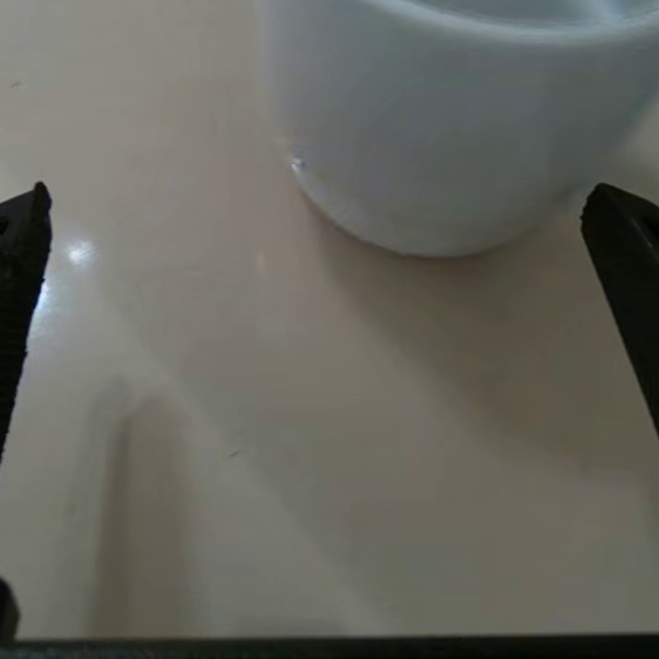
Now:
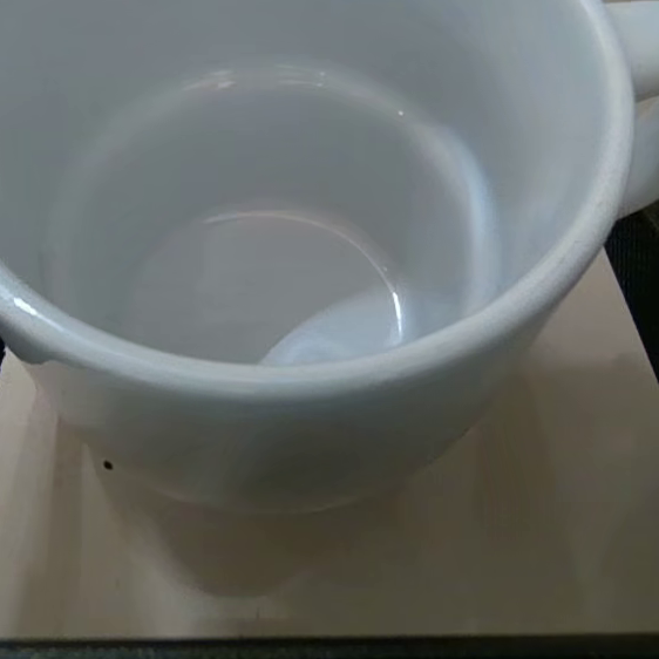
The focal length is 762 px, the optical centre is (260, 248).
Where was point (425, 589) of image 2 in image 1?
[597, 294]
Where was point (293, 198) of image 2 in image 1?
out of view
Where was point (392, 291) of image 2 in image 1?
hidden
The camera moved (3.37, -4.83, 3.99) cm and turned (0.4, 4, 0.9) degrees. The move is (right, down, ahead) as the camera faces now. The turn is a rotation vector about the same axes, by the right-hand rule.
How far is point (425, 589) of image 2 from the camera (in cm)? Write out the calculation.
In image 1: (597, 294)
Lens distortion: small
With the camera's turn undone = (597, 294) rotated by (-0.4, -4, -0.9) degrees = (536, 293)
Disparity in y = 293 - 589 = -296 px
Pixels from centre = 293 - 248 = 45 px
Depth = (focal length * move down - pixels from centre * move ahead) / disparity = (762 * (-4.83) - 45 * 3.99) / (-296) = (-3680.46 - 179.55) / (-296) = -3860.01 / (-296) = 13.0 cm
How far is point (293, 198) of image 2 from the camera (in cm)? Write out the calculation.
In image 1: out of view, so can't triangulate
Depth ~ 13.8 cm
